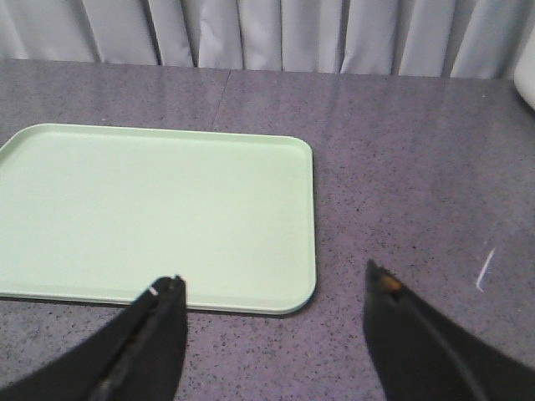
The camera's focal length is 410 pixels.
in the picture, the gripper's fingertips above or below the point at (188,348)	above
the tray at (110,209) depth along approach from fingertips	299 millimeters
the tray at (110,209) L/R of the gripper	left
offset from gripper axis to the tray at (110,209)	166 millimeters to the left / 99 millimeters down
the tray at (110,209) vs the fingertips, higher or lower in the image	higher
